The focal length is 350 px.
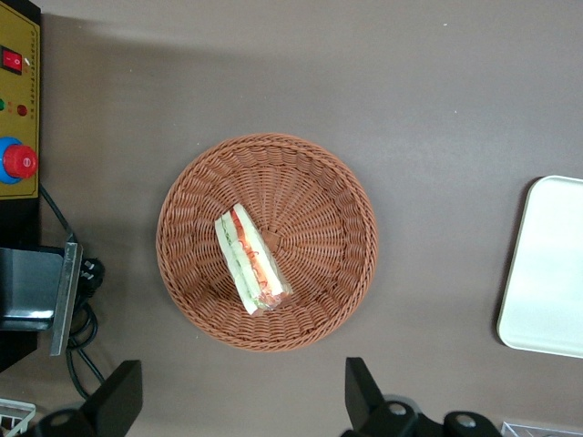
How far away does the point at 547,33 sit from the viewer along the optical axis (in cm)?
49.1

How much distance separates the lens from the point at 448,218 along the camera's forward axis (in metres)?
0.519

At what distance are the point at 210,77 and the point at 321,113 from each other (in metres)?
0.163

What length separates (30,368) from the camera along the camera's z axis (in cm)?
54.2

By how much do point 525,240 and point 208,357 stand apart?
50.8 centimetres

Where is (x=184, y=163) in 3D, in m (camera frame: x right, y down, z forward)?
(-0.157, -0.086, 0.507)

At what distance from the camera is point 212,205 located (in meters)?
0.500

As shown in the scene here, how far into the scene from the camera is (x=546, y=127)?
505 mm

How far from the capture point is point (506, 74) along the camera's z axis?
49.6 cm

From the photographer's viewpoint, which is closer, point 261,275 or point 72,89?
point 261,275

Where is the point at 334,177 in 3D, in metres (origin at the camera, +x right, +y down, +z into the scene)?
(0.054, -0.060, 0.469)

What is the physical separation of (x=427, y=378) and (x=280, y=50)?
0.537 m

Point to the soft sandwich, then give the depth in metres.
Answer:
(250, 259), 0.430 metres

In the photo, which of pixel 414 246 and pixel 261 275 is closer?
pixel 261 275

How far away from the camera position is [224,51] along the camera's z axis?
1.611 feet

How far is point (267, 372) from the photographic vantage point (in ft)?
1.783

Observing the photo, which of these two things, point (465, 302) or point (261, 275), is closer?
point (261, 275)

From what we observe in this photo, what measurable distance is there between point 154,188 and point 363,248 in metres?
0.308
